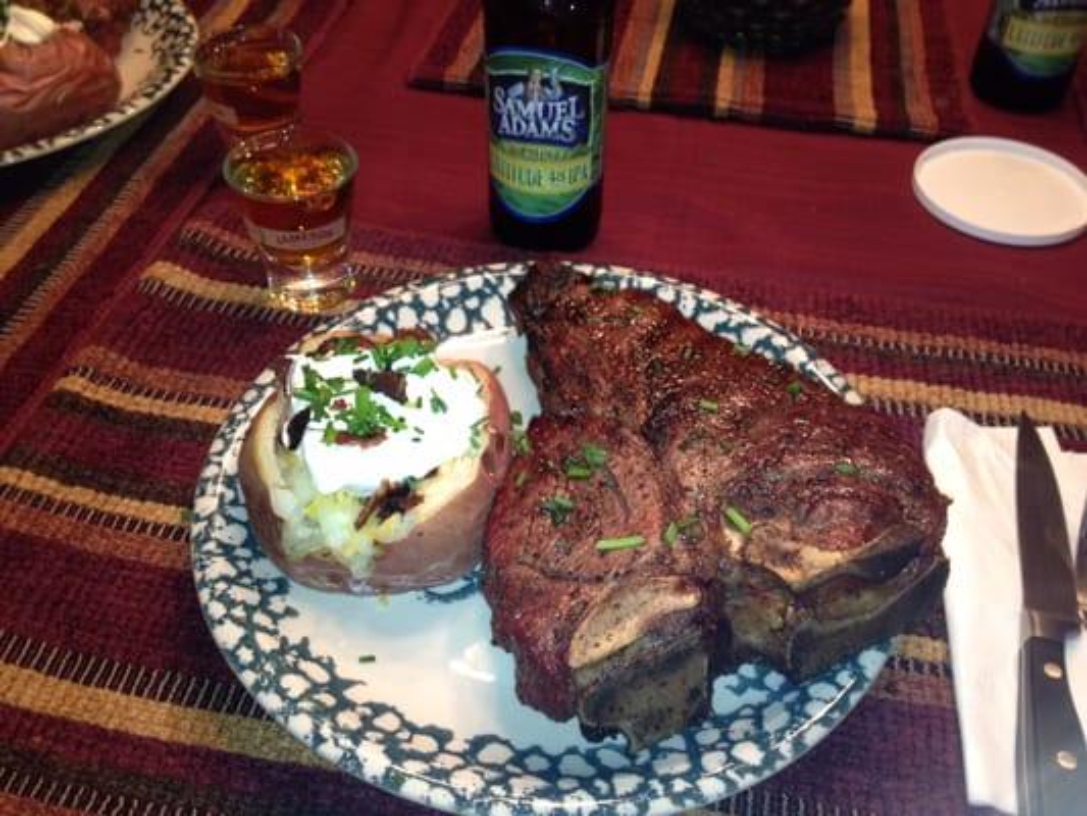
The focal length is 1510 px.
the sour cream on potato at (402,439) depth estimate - 52 centimetres.
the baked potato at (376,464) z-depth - 52 centimetres.
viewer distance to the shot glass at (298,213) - 66 centimetres.
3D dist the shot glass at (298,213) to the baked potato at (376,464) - 18 centimetres.
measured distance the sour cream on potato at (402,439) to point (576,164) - 18 centimetres.
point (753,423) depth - 52 centimetres.
